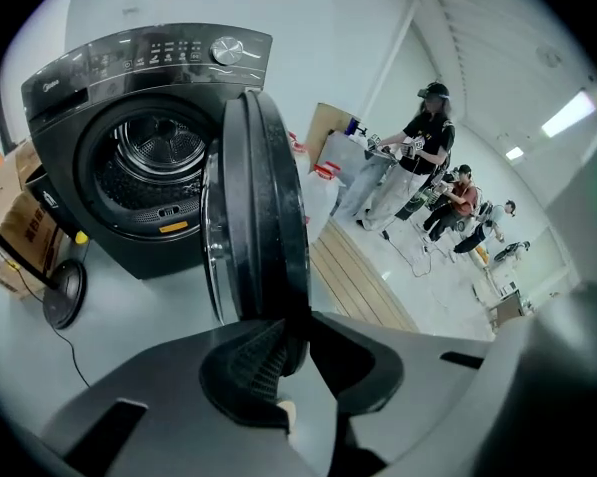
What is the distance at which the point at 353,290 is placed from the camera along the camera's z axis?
958 mm

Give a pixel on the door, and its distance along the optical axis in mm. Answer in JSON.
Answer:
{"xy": [257, 208], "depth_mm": 85}

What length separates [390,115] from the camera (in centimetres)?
165.1

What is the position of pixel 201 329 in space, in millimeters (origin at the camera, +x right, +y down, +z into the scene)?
(-413, 386, 516)

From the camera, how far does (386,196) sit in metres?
1.46

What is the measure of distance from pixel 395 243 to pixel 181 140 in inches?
89.89

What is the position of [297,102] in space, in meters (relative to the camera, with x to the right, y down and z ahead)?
(-0.006, -1.043, 0.931)

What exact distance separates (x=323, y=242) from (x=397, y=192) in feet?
3.21

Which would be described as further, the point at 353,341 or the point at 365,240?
the point at 365,240

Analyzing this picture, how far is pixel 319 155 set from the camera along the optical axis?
145.7 centimetres

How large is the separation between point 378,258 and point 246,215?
1.66m

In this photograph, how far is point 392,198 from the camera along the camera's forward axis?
141.7 cm

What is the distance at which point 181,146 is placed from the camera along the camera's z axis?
23.07 inches

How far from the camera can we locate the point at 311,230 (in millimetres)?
964

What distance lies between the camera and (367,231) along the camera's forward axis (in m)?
1.73

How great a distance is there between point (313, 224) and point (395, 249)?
1370mm

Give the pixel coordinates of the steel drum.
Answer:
(158, 153)

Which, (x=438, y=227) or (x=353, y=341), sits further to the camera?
(x=438, y=227)

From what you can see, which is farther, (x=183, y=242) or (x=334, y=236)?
(x=334, y=236)
